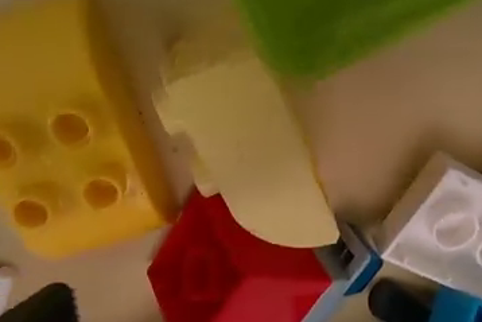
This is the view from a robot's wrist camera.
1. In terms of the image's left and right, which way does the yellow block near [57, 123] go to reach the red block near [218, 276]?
Right.
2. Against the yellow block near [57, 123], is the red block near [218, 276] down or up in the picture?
Down.
